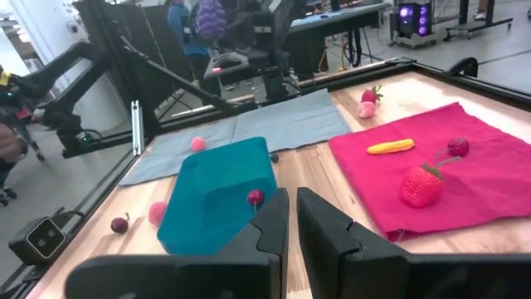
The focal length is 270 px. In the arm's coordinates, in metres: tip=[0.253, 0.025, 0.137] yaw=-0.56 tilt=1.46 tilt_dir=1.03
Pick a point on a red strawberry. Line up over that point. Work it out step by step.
Red strawberry: at (423, 185)
Spot straight below the gripper: below the picture
Gap right in the picture ≈ 0.134 m
Gap up in the picture ≈ 0.148 m
Picture right, in the arm's axes = (cos(yaw), sin(yaw)) = (cos(-0.56), sin(-0.56)) = (0.847, -0.531)
Picture up, in the arm's axes = (-sin(yaw), cos(yaw)) = (0.531, 0.847)
Move = gap right · picture right + gap up · picture up = 0.134 · (0.847, -0.531) + 0.148 · (0.531, 0.847) = (0.192, 0.054) m
Goal = tip + move = (0.253, 0.025) + (0.192, 0.054) = (0.445, 0.079) m
Length of the move = √(0.192² + 0.054²) = 0.199 m
Lined up before moving (within 0.02 m)? 0.199 ≥ 0.02, so no
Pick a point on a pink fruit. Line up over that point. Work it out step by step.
Pink fruit: at (458, 144)
Spot straight below the gripper: below the picture
Gap right in the picture ≈ 0.216 m
Gap up in the picture ≈ 0.223 m
Picture right, in the arm's axes = (cos(yaw), sin(yaw)) = (cos(-0.56), sin(-0.56)) = (0.847, -0.531)
Picture up, in the arm's axes = (-sin(yaw), cos(yaw)) = (0.531, 0.847)
Move = gap right · picture right + gap up · picture up = 0.216 · (0.847, -0.531) + 0.223 · (0.531, 0.847) = (0.301, 0.074) m
Goal = tip + move = (0.253, 0.025) + (0.301, 0.074) = (0.554, 0.099) m
Length of the move = √(0.301² + 0.074²) = 0.310 m
Lined up before moving (within 0.02 m)? 0.310 ≥ 0.02, so no
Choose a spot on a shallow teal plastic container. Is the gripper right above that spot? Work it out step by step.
Shallow teal plastic container: at (227, 170)
Spot straight below the gripper: below the picture
Gap right in the picture ≈ -0.098 m
Gap up in the picture ≈ 0.271 m
Picture right, in the arm's axes = (cos(yaw), sin(yaw)) = (cos(-0.56), sin(-0.56)) = (0.847, -0.531)
Picture up, in the arm's axes = (-sin(yaw), cos(yaw)) = (0.531, 0.847)
Move = gap right · picture right + gap up · picture up = -0.098 · (0.847, -0.531) + 0.271 · (0.531, 0.847) = (0.061, 0.282) m
Goal = tip + move = (0.253, 0.025) + (0.061, 0.282) = (0.314, 0.307) m
Length of the move = √(0.061² + 0.282²) = 0.289 m
Lined up (within 0.02 m)? 0.289 ≥ 0.02, so no
